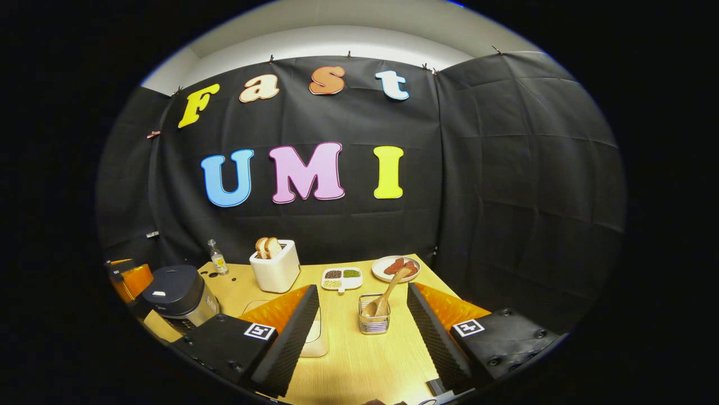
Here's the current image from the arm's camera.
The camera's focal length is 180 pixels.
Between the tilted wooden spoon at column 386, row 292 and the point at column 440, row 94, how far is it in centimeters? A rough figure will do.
139 cm
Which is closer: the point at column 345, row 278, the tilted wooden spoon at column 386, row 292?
the tilted wooden spoon at column 386, row 292
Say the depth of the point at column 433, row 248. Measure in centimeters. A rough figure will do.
110 cm
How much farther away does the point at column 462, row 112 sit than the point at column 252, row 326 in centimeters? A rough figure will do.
81 cm
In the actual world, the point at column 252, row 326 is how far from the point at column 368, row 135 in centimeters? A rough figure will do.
98 cm
